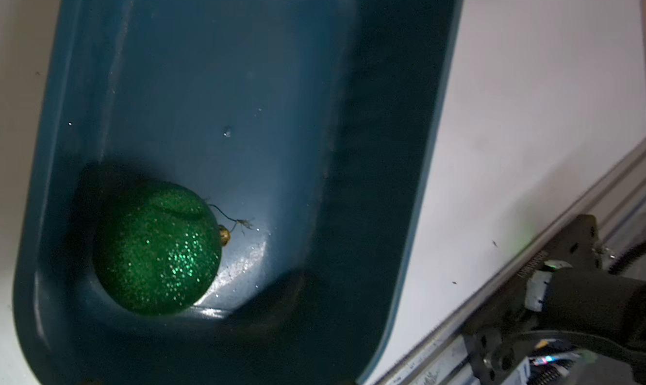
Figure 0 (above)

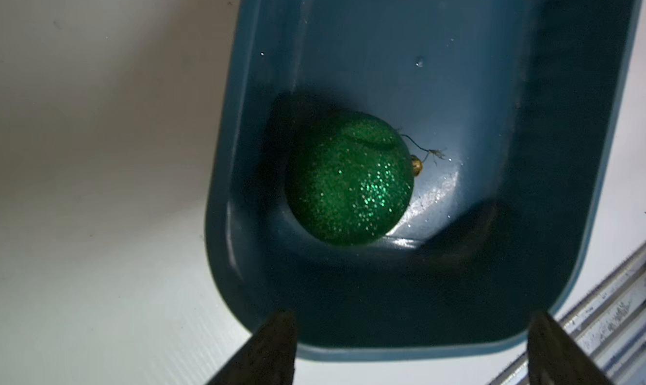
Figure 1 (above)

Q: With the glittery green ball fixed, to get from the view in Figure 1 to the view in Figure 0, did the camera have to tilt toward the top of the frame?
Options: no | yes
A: yes
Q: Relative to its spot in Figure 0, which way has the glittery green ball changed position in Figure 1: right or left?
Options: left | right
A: right
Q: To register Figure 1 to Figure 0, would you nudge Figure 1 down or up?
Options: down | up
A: down
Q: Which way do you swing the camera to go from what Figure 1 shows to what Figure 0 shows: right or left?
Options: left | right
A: right
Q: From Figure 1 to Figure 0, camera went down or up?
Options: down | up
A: up
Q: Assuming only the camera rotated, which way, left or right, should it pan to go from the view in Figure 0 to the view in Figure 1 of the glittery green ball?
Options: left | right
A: left
